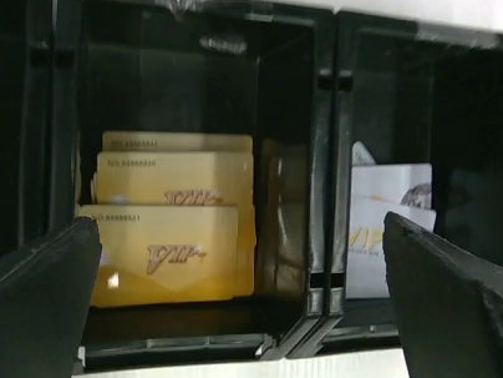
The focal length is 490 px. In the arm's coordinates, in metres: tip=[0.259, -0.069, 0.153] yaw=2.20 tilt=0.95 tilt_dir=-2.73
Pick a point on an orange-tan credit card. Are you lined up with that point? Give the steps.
Orange-tan credit card: pixel (163, 252)
Spot straight below the gripper: (178, 212)
Offset right in the image ≈ -0.007 m
Offset up in the image ≈ -0.022 m
Image right, in the arm's axes = (cos(yaw), sin(yaw)) = (cos(2.20), sin(2.20)) = (-0.589, 0.808)
Image up, in the arm's axes = (-sin(yaw), cos(yaw)) = (-0.808, -0.589)
Move = offset right × image right + offset up × image up = -0.007 × (-0.589, 0.808) + (-0.022) × (-0.808, -0.589) = (0.022, 0.007) m
Target = tip + move = (0.259, -0.069) + (0.022, 0.007) = (0.281, -0.062) m
Length of the move = √(0.022² + 0.007²) = 0.023 m
Lined up (within 0.02 m)? 0.023 ≥ 0.02, so no
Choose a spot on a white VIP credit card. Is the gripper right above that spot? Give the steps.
White VIP credit card: pixel (399, 184)
Spot straight below the gripper: (178, 212)
Offset right in the image ≈ 0.142 m
Offset up in the image ≈ 0.015 m
Image right, in the arm's axes = (cos(yaw), sin(yaw)) = (cos(2.20), sin(2.20)) = (-0.589, 0.808)
Image up, in the arm's axes = (-sin(yaw), cos(yaw)) = (-0.808, -0.589)
Move = offset right × image right + offset up × image up = 0.142 × (-0.589, 0.808) + 0.015 × (-0.808, -0.589) = (-0.096, 0.106) m
Target = tip + move = (0.259, -0.069) + (-0.096, 0.106) = (0.163, 0.037) m
Length of the move = √((-0.096)² + 0.106²) = 0.143 m
Lined up (within 0.02 m)? 0.143 ≥ 0.02, so no
